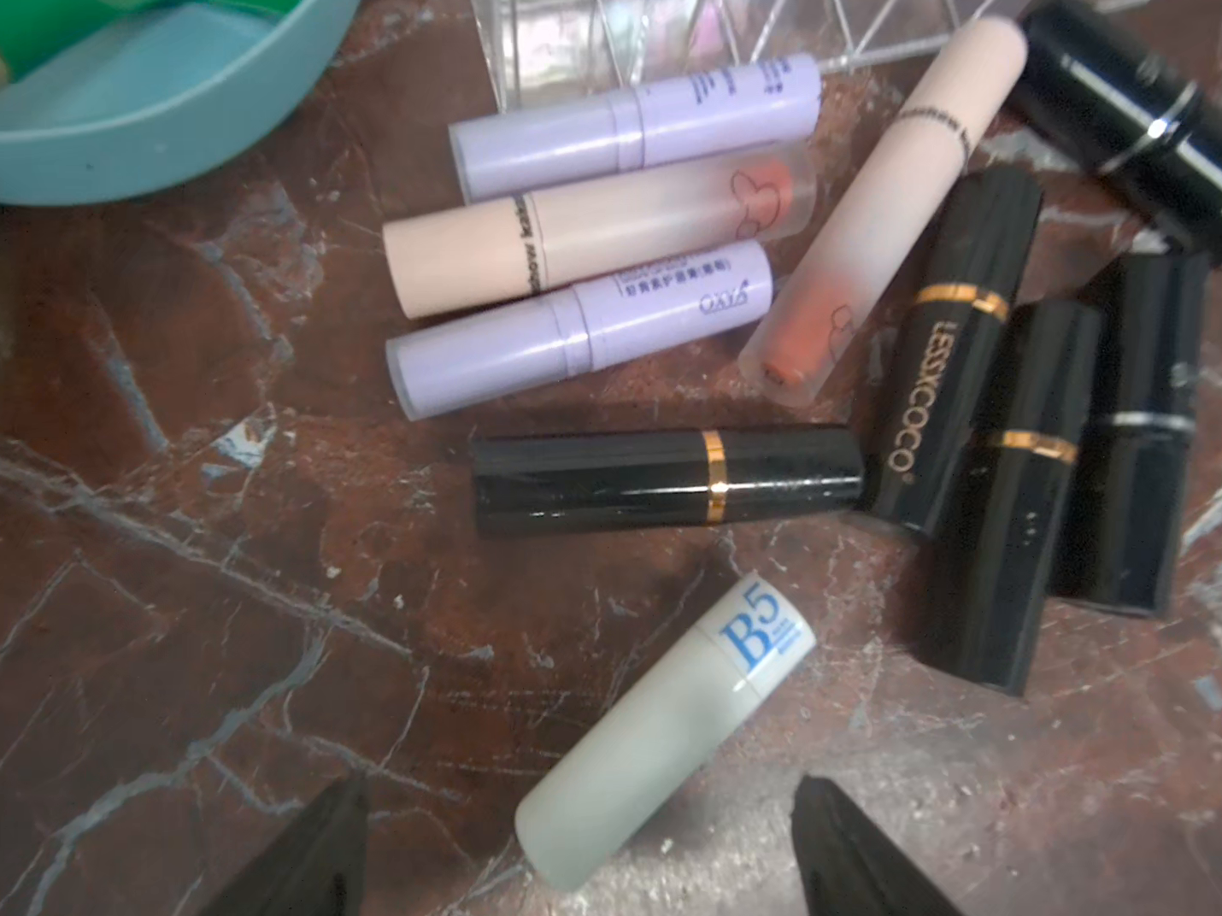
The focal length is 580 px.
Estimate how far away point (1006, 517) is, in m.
0.121
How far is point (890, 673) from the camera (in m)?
0.133
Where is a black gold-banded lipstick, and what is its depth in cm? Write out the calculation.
Position in the image: (660, 478)
Edges: (474, 489), (863, 466)
Apparent size = sqrt((863 - 474)^2 + (489 - 466)^2) = 390 px
Physical size: about 7.9 cm
Depth = focal length * physical size / apparent size = 580 * 7.9 / 390 = 11.7 cm
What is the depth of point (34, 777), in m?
0.119
